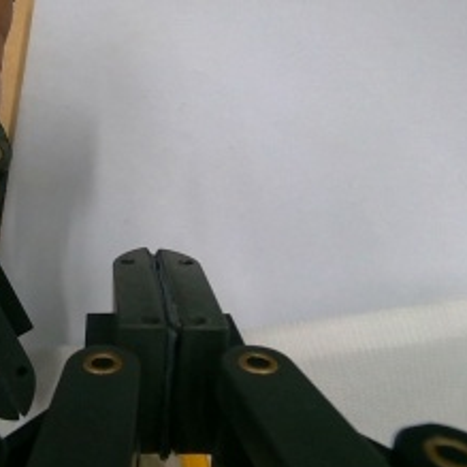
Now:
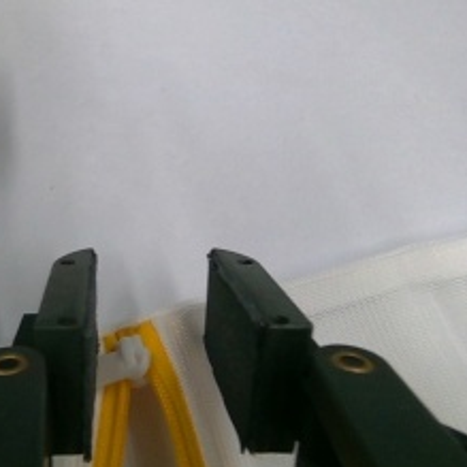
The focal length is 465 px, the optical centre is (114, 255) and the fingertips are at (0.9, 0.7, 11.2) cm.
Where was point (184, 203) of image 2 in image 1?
[237, 248]
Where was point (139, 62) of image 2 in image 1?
[213, 122]
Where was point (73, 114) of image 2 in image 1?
[150, 160]
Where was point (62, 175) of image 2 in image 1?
[136, 212]
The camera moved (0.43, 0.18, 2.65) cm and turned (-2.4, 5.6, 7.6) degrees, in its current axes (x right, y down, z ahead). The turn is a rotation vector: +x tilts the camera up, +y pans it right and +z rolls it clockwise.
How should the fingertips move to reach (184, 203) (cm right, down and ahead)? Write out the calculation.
Same point in image 1: (237, 248)
Lens distortion: small
Without the rotation = (237, 248) rotated by (2.4, -5.6, -7.6) degrees = (187, 216)
Disparity in y = 216 - 203 = 13 px
Pixels from centre = 216 - 255 = -39 px
Depth = (focal length * move down - pixels from centre * move ahead) / disparity = (465 * 0.18 - (-39) * 2.65) / 13 = (83.7 - (-103.35)) / 13 = 187.05 / 13 = 14.4 cm
Right of the camera = (x - centre x) * depth / focal length = (184 - 114) * 14.4 / 465 = 2.2 cm
Down from the camera = (y - centre y) * depth / focal length = (203 - 255) * 14.4 / 465 = -1.6 cm
Offset = (right, down, depth) - fingertips = (2.2, -1.6, 14.4) - (0.9, 0.7, 11.2) = (1.3, -2.3, 3.2) cm
Would the fingertips close on that exact spot? no
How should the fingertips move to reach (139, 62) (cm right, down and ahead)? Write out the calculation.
Same point in image 1: (213, 122)
Lens distortion: small
Without the rotation = (213, 122) rotated by (2.4, -5.6, -7.6) degrees = (148, 94)
Disparity in y = 94 - 62 = 32 px
Pixels from centre = 94 - 255 = -161 px
Depth = (focal length * move down - pixels from centre * move ahead) / disparity = (465 * 0.18 - (-161) * 2.65) / 32 = (83.7 - (-426.65)) / 32 = 510.35 / 32 = 15.9 cm
Right of the camera = (x - centre x) * depth / focal length = (139 - 114) * 15.9 / 465 = 0.9 cm
Down from the camera = (y - centre y) * depth / focal length = (62 - 255) * 15.9 / 465 = -6.6 cm
Offset = (right, down, depth) - fingertips = (0.9, -6.6, 15.9) - (0.9, 0.7, 11.2) = (0.0, -7.3, 4.7) cm
Would the fingertips close on that exact spot? no
